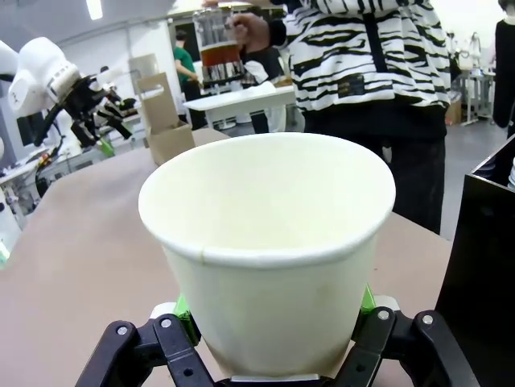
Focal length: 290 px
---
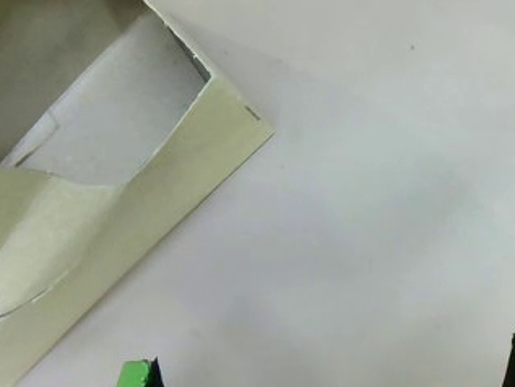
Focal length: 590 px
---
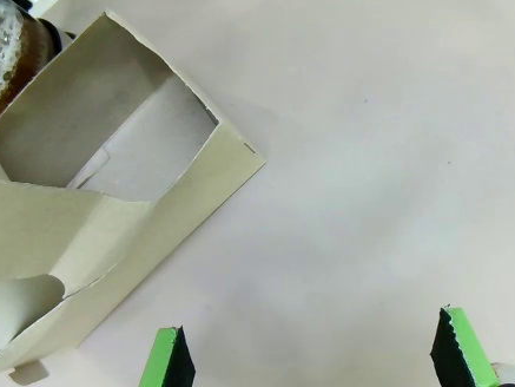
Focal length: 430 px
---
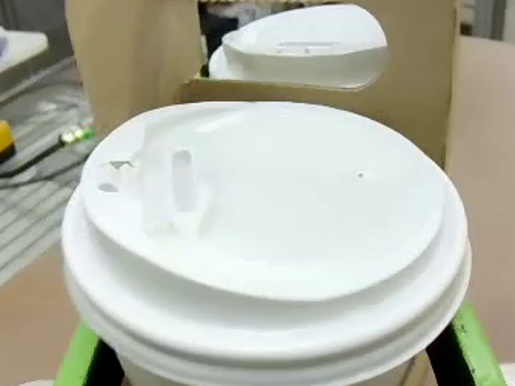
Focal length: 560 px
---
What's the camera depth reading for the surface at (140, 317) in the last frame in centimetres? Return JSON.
{"value_cm": 8.5}
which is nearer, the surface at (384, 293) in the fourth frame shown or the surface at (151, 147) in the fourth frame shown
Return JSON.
{"value": "surface at (384, 293) in the fourth frame shown"}
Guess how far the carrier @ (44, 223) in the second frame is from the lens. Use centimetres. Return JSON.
{"value_cm": 15.7}
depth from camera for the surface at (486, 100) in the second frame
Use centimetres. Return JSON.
{"value_cm": 22.7}
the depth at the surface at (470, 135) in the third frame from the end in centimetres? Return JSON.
{"value_cm": 22.8}
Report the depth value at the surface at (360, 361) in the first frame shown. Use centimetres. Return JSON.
{"value_cm": 7.4}
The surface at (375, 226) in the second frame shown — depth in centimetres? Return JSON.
{"value_cm": 23.3}
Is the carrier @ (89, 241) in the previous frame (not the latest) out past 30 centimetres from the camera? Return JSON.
{"value": false}
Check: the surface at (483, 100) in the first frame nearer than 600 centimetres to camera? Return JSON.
{"value": true}
